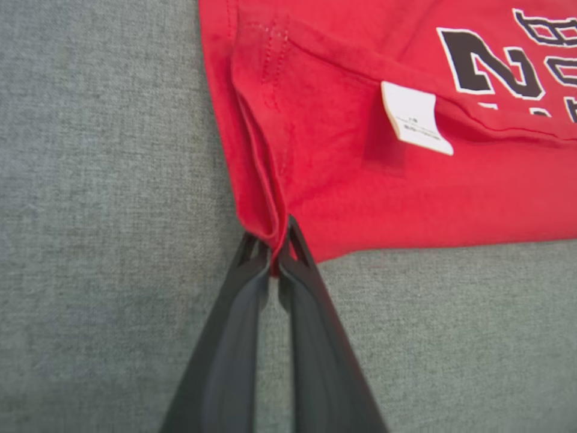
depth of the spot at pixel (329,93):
0.12 metres
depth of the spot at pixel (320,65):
0.12 metres
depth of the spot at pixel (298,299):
0.07 metres
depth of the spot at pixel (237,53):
0.11 metres
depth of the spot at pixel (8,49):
0.09 metres
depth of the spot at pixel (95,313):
0.09 metres
